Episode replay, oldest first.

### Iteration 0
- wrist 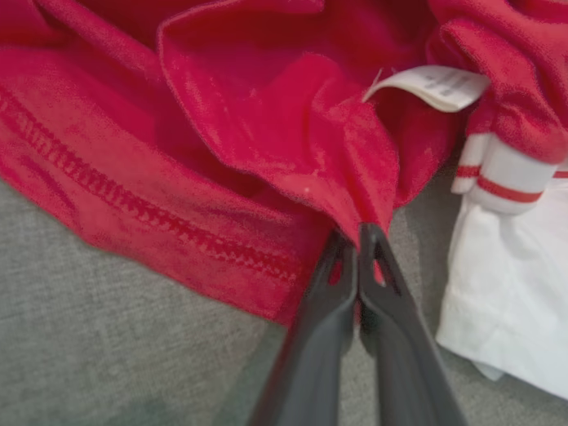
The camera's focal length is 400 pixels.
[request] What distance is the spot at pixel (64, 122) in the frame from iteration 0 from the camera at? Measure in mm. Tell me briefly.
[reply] Looks like 108 millimetres.

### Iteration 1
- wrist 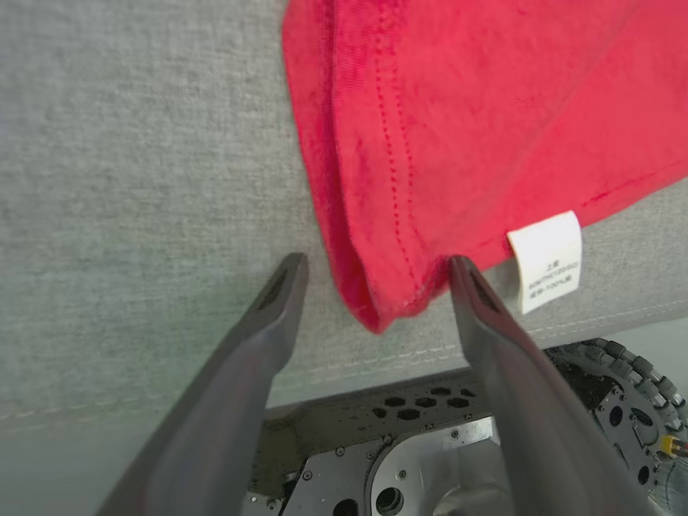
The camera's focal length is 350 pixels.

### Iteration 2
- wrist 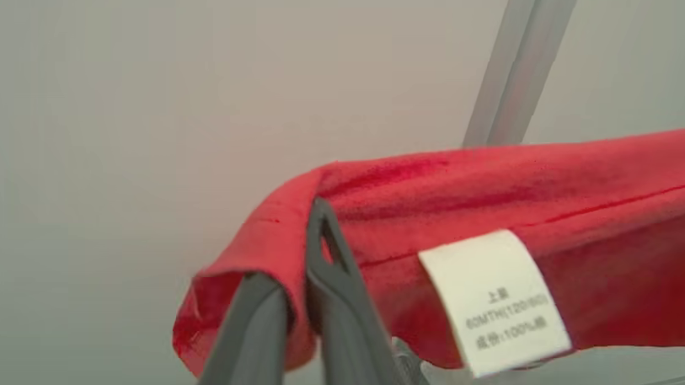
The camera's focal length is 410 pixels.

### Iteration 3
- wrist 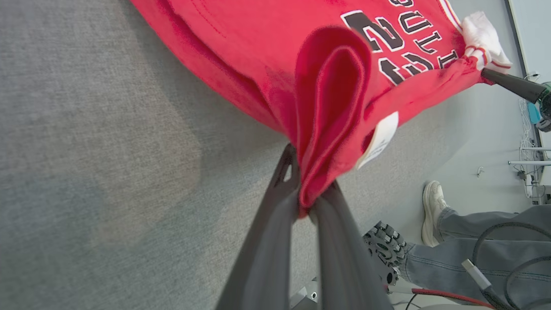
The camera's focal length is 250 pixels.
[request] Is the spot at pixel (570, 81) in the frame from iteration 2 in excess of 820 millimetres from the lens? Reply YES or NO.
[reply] NO
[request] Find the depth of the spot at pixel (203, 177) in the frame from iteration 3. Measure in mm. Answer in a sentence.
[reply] It's 152 millimetres away.
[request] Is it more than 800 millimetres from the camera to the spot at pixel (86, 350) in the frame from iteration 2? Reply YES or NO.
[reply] NO
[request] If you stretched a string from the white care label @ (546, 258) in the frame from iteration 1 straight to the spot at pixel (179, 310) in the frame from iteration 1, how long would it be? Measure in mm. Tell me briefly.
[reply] Just about 120 millimetres.
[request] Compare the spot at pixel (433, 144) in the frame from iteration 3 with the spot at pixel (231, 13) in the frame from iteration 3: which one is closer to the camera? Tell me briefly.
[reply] the spot at pixel (231, 13) in the frame from iteration 3
